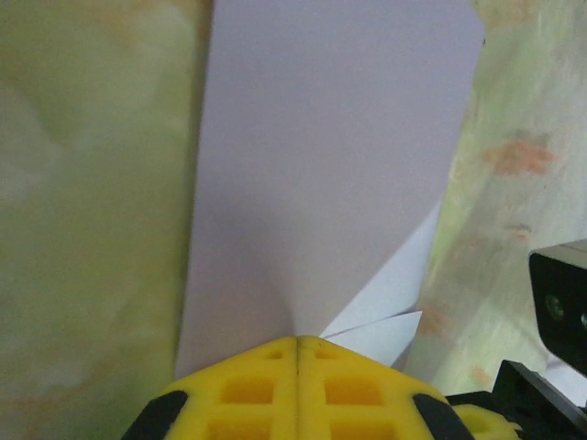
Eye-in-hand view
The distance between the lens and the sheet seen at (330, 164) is 0.093 m.
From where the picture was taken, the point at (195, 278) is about 0.070 m away.
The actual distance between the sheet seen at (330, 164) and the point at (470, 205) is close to 0.104 m.
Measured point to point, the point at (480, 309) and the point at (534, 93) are 0.129 m apart.
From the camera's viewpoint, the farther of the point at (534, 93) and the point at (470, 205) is the point at (534, 93).
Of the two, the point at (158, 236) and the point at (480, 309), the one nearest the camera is the point at (158, 236).
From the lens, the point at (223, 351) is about 0.079 m away.
